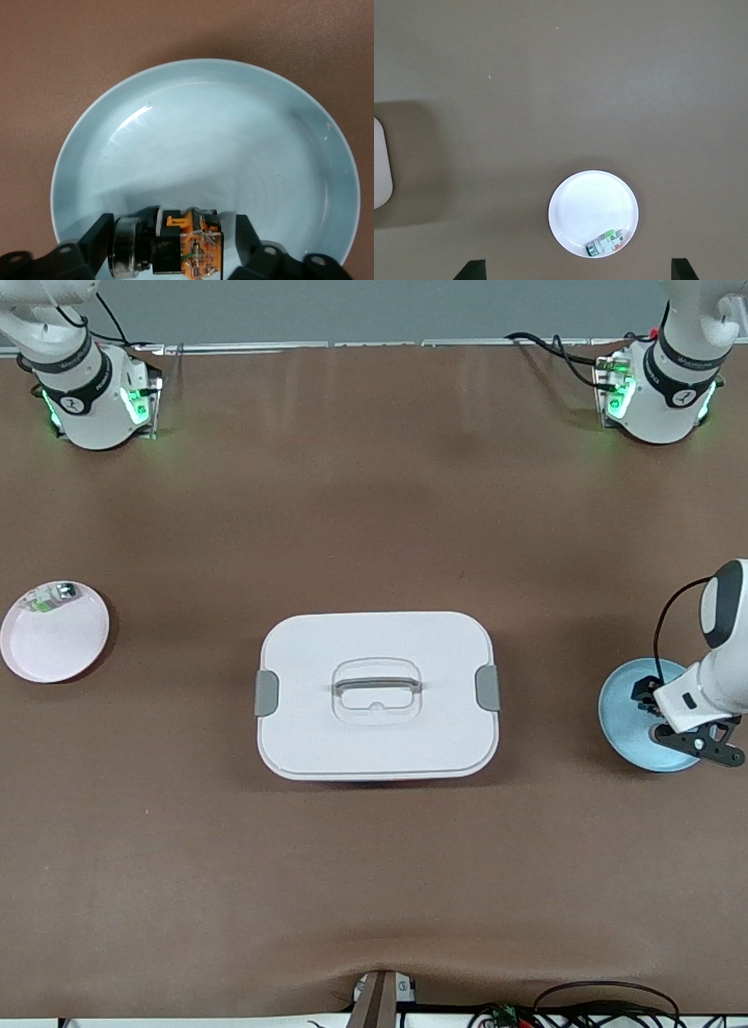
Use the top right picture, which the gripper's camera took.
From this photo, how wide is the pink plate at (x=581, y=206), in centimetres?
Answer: It measures about 18.7 centimetres.
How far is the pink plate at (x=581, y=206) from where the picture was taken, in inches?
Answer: Its depth is about 25.9 inches.
